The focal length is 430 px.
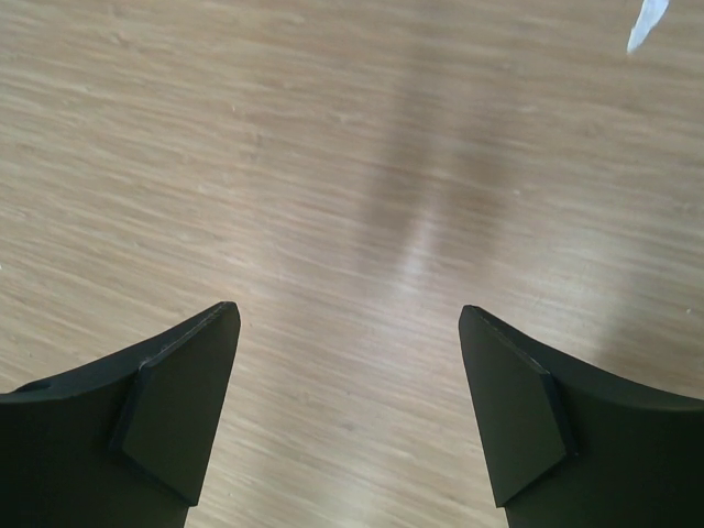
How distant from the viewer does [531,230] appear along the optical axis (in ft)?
0.750

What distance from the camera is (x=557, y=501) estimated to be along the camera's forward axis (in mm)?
81

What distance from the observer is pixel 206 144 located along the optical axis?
270 mm

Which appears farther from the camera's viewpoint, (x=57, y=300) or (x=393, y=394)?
(x=57, y=300)

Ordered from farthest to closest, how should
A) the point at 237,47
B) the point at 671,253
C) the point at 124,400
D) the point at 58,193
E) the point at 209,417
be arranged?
the point at 58,193, the point at 237,47, the point at 671,253, the point at 209,417, the point at 124,400

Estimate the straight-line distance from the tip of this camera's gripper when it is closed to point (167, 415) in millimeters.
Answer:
68

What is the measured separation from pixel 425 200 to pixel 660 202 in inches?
4.54

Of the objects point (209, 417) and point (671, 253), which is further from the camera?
point (671, 253)

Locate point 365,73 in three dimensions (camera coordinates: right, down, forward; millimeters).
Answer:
(7, -104, 234)

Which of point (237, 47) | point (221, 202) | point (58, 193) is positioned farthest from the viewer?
point (58, 193)

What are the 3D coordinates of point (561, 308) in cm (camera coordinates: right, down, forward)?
(11.3, 2.4, 23.3)

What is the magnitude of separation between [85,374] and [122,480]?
22mm

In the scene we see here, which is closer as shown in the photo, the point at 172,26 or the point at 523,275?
the point at 523,275

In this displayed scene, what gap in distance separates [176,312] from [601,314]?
270 millimetres

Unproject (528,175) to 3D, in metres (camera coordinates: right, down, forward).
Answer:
(0.091, -0.046, 0.223)

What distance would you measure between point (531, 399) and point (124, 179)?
0.963 ft

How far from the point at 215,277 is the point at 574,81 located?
0.784 feet

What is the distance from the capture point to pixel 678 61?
0.195m

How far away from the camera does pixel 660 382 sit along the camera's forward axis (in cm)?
22.7

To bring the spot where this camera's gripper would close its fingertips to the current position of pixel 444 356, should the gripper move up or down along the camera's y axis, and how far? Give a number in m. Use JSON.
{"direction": "down", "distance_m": 0.038}

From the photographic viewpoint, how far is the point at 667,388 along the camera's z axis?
0.744ft

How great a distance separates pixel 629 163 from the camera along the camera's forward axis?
0.209 metres

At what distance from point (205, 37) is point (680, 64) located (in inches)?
9.83

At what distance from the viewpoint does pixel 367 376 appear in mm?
275

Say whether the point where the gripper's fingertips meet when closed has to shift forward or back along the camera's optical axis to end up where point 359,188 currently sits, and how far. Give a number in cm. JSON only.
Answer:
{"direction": "forward", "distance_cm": 10.0}

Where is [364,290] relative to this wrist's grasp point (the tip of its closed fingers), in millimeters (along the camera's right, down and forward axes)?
(9, -1, 113)

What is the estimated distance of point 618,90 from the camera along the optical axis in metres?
0.204
